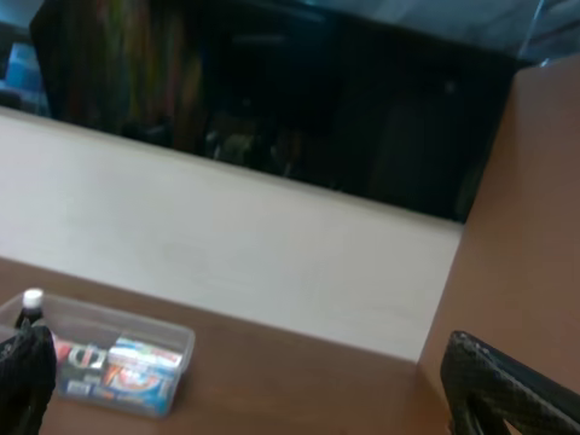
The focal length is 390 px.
Depth order question: does pixel (393, 178) come after pixel (50, 301) going away from the camera? Yes or no? -> yes
Depth order question: does pixel (419, 371) come after pixel (527, 169) going away from the camera? Yes or no? -> yes
Checking: how far is pixel (231, 169) from my camera right now in cm? -> ~95.8 centimetres
How far would I have to move to get from pixel (50, 301) to pixel (527, 169) in a straight line in cm? -> ~97.0 centimetres
Between pixel (393, 178) and pixel (231, 169), what's the distance in cm? -> ~40.5 centimetres
